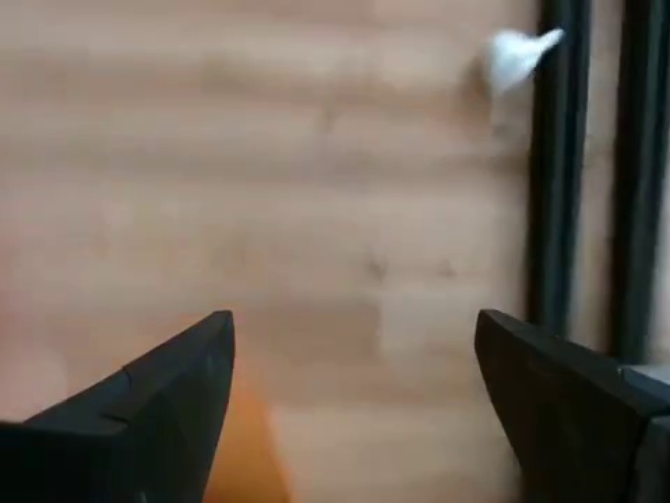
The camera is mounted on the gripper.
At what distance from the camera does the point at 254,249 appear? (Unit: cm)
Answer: about 24.9 cm
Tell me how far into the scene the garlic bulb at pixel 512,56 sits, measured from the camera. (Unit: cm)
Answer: about 24.6 cm
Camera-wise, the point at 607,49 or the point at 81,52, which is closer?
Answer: the point at 81,52
